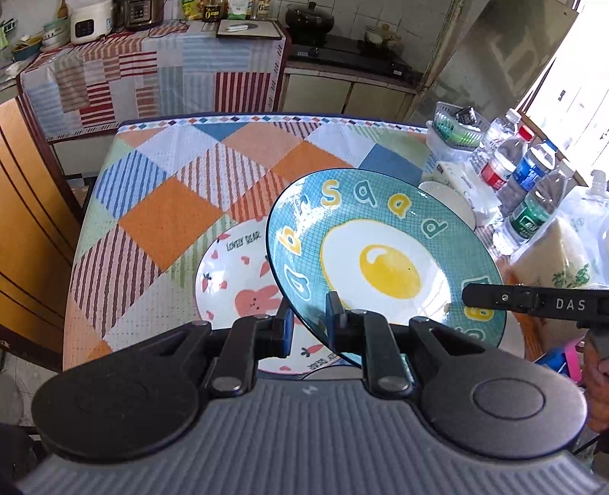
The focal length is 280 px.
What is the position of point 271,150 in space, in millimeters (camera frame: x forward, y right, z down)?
(510, -68, -157)

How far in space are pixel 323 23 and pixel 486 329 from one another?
148.1 centimetres

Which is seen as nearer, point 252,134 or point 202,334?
point 202,334

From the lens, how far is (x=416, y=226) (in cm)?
23.6

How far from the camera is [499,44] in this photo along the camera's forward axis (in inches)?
27.32

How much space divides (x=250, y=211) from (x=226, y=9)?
132.1cm

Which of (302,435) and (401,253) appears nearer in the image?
(302,435)

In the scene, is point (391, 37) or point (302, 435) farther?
point (391, 37)

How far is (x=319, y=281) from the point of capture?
18.0cm

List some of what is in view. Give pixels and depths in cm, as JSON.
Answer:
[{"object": "patchwork-patterned cloth", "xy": [163, 213], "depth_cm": 38.1}]

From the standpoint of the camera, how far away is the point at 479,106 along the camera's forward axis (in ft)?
2.770

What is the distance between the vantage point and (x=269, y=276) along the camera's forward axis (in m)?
0.336

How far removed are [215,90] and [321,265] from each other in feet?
4.057

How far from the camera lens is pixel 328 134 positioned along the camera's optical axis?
1.894ft

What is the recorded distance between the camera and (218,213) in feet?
1.319

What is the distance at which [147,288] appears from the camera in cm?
31.1

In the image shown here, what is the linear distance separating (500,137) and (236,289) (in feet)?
1.882

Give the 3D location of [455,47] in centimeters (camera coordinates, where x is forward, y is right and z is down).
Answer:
(93.4, 65.6, -83.7)
